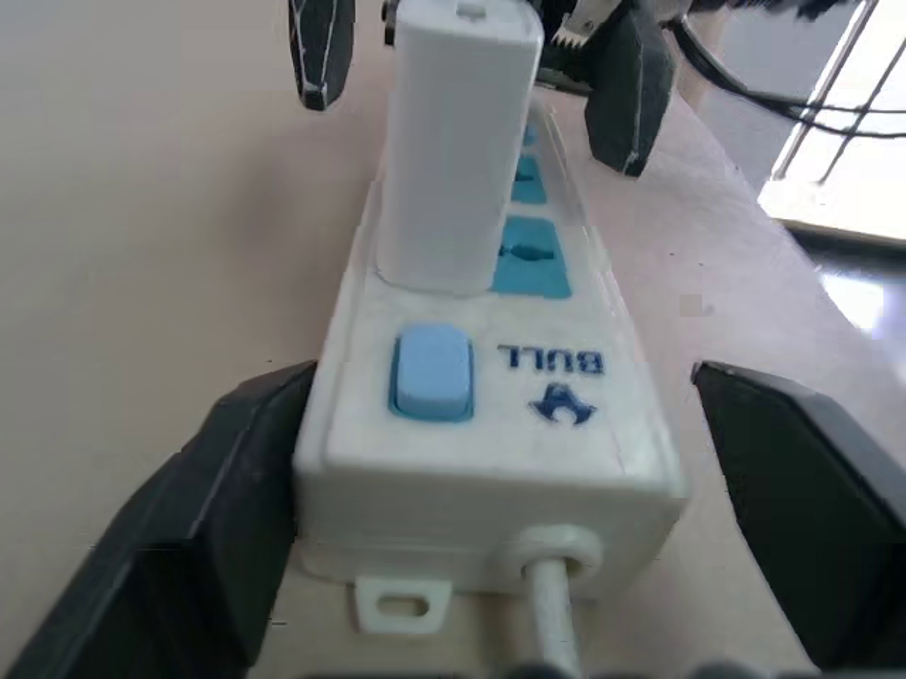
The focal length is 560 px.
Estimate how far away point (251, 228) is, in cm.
17.7
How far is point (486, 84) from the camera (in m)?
0.086
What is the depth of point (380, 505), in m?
0.081
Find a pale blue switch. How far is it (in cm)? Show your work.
Location: (432, 371)
Edge pixels: (391, 372), (473, 372)
Apparent size = 473 − 391 = 82 px
Physical size ≈ 1.3 cm
Distance = focal length × physical size / apparent size = 560 × 1.3 / 82 = 8.9 cm
